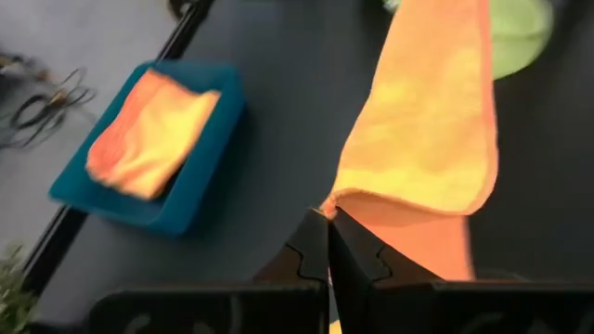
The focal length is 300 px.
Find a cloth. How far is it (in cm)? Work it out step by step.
Position in the image: (139, 151)
Endpoints: (113, 186), (184, 88)
Size in the image = √((184 − 113)² + (186 − 88)²) = 121 px
Real size ≈ 19.1 cm
Depth = focal length × real size / size in the image = 300 × 19.1 / 121 = 47.4 cm
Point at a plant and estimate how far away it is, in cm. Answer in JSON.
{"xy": [17, 301], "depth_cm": 27.1}
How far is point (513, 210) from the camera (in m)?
0.32
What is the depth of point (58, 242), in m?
0.43
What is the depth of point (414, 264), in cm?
6.5
